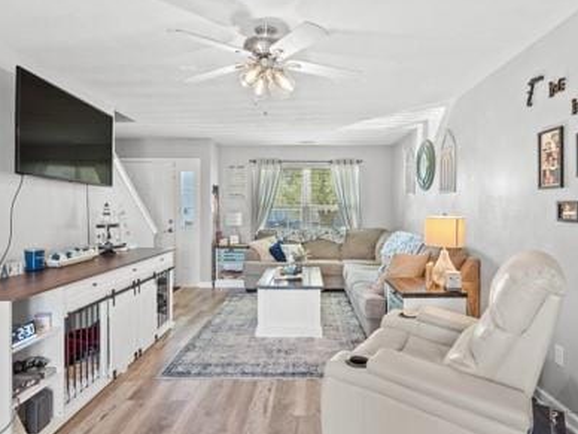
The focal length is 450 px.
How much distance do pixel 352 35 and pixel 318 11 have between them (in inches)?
17.0

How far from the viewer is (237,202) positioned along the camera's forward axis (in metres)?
7.88

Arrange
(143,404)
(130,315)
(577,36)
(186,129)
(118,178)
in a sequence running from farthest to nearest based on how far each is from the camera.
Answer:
(186,129), (118,178), (130,315), (143,404), (577,36)

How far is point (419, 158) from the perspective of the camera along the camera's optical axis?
19.4 feet

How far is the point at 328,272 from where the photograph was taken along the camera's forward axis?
680 centimetres

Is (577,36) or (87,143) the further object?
(87,143)

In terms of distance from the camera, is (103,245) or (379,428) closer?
(379,428)

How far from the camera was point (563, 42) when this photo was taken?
261 centimetres

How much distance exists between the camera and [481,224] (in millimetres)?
3925

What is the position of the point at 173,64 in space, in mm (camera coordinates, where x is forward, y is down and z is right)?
(3450, -1175, -889)

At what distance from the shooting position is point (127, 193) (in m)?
5.30

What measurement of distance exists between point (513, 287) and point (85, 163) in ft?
11.4

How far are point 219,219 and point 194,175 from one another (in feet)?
3.23

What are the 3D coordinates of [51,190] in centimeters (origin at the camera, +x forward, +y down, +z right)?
(370, -22, -194)

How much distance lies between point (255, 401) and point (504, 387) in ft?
5.75

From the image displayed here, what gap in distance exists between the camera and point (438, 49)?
3.10 metres

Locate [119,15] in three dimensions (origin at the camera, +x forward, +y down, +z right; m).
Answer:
(2.57, -1.16, -0.97)

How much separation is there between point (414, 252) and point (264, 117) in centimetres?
239

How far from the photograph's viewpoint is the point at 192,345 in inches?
167

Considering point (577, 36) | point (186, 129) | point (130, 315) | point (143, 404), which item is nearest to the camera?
point (577, 36)

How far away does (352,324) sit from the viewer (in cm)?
493

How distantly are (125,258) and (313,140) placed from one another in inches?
166

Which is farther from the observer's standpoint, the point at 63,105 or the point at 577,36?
the point at 63,105
